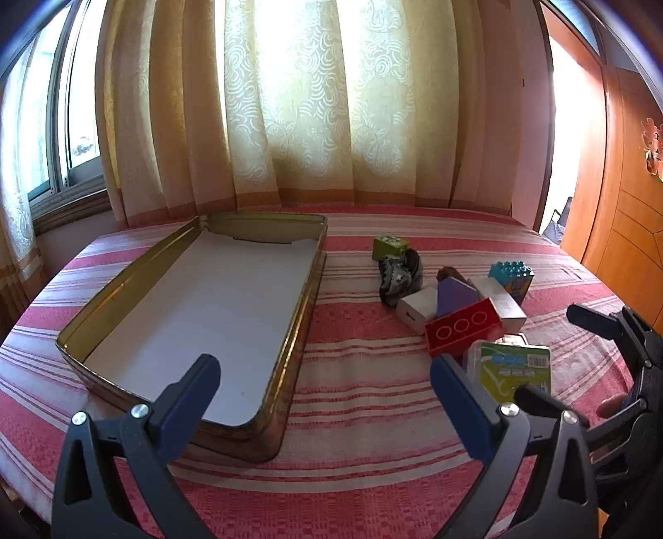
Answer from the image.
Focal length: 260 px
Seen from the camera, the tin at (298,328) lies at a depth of 6.4in.
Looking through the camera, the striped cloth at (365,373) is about 7.1in away.
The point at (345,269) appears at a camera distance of 12.2in.
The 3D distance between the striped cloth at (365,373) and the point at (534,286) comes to 12.4in.
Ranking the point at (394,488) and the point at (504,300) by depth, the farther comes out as the point at (504,300).
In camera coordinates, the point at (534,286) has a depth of 11.3in.
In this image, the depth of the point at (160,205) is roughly 18.1in.
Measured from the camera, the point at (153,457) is 1.7in away.
